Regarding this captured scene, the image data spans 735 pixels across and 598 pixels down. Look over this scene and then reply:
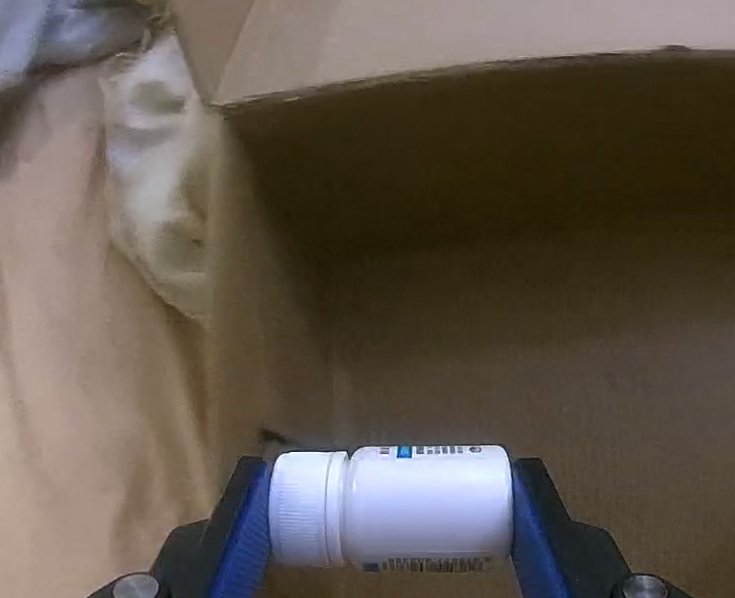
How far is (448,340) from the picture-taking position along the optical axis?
235 mm

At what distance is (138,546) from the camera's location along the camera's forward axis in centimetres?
22.7

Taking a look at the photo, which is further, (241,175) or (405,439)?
(405,439)

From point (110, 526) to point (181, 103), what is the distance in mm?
204

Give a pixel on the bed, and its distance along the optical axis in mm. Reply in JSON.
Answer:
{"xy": [37, 351], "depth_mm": 287}

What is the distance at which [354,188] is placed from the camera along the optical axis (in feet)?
0.645

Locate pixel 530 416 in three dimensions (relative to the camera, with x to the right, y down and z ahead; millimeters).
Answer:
(60, 43, 220)

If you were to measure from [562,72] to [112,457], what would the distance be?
232mm

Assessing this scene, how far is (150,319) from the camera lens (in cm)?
28.4

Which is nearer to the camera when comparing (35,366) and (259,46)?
(259,46)

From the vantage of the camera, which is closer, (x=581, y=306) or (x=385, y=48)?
(x=385, y=48)

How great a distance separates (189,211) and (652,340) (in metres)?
0.201

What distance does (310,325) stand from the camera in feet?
0.711

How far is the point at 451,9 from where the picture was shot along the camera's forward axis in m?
0.173

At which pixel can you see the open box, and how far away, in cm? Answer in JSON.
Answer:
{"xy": [598, 270], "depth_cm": 23.4}

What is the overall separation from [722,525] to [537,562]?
14.8cm

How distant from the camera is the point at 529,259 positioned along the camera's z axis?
24.0 cm

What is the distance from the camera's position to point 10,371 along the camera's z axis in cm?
28.4

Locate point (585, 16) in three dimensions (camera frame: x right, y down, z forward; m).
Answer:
(0.063, -0.083, 0.160)
